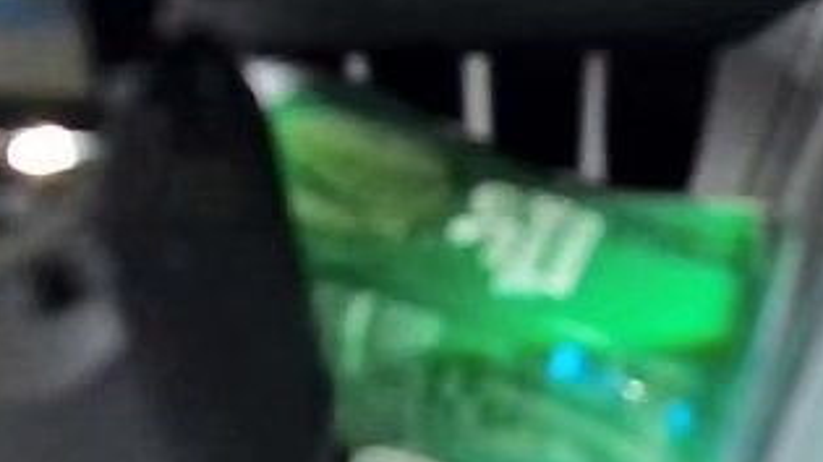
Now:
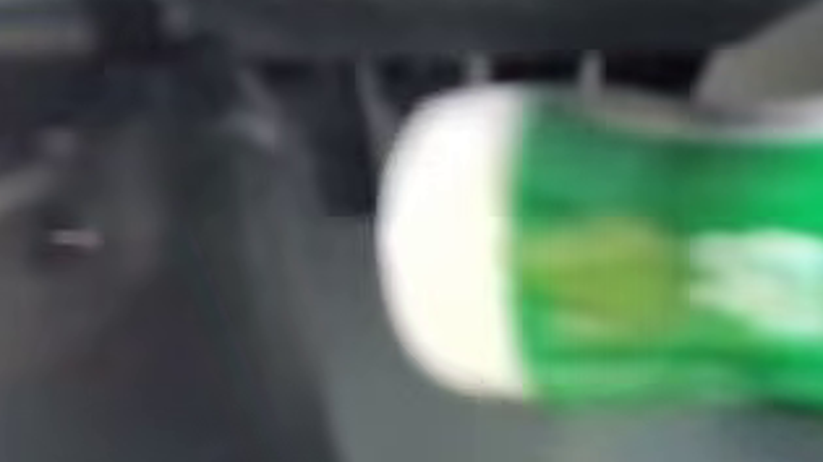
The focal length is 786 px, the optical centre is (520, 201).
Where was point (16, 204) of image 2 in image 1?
moved
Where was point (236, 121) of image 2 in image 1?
moved
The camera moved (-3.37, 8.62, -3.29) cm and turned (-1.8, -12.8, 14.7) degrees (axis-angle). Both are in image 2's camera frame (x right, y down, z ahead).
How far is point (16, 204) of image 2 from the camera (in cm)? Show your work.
Match in image 1: it moved, so can't triangulate
Depth ~ 5.1 cm
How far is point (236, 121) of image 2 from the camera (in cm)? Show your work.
Match in image 1: it moved, so can't triangulate
Depth ~ 6.5 cm
